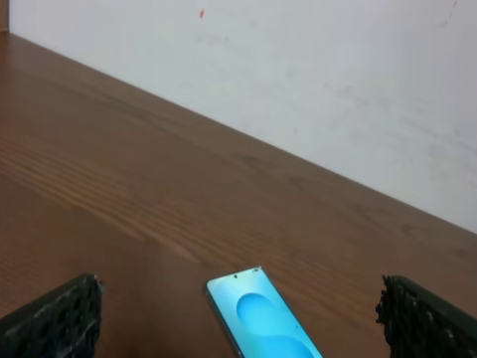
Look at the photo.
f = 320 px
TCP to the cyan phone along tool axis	12 cm
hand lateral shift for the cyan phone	2 cm to the right
